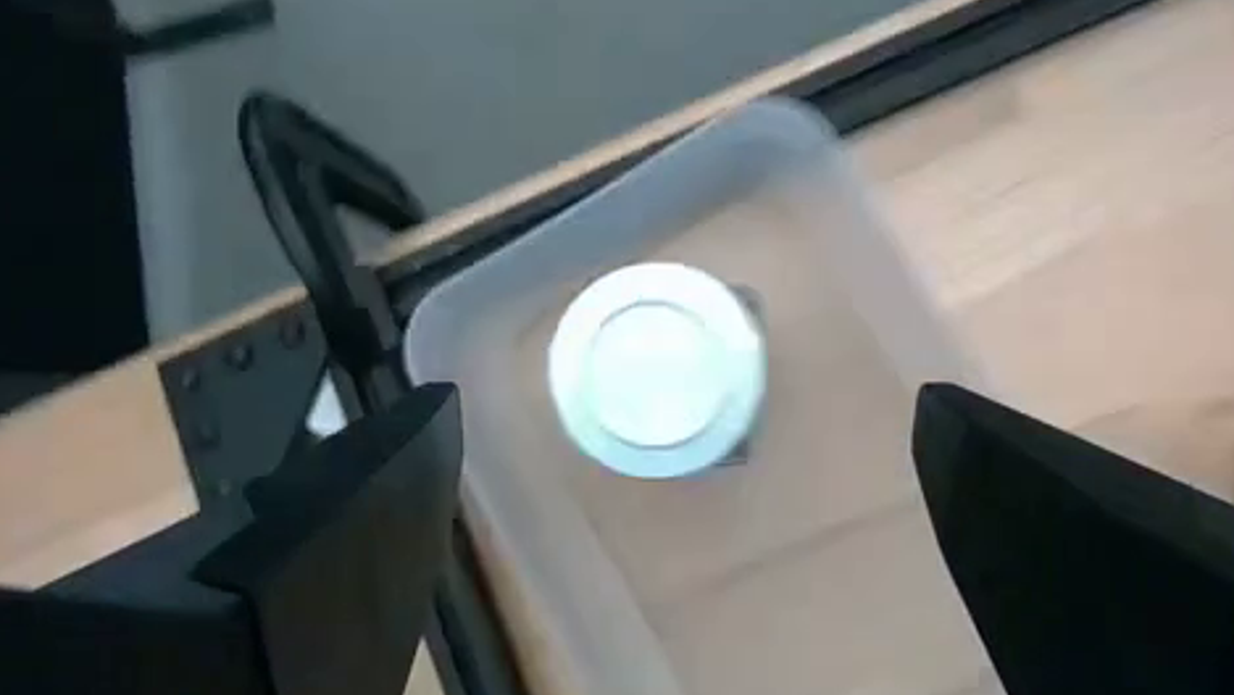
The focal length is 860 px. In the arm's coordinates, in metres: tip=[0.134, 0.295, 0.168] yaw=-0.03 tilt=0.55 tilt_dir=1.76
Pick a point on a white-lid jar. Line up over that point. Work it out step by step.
White-lid jar: at (656, 372)
Spot straight below the gripper: (702, 438)
Gap right in the image ≈ -0.009 m
Gap up in the image ≈ 0.014 m
Image right, in the arm's axes = (cos(yaw), sin(yaw)) = (cos(-0.03), sin(-0.03)) = (1.000, -0.030)
Image up, in the arm's axes = (-sin(yaw), cos(yaw)) = (0.030, 1.000)
Move = gap right · image right + gap up · image up = -0.009 · (1.000, -0.030) + 0.014 · (0.030, 1.000) = (-0.009, 0.014) m
Goal = tip + move = (0.134, 0.295) + (-0.009, 0.014) = (0.125, 0.309) m
Length of the move = √((-0.009)² + 0.014²) = 0.017 m
Lined up before moving (within 0.02 m)? 0.017 < 0.02, so yes
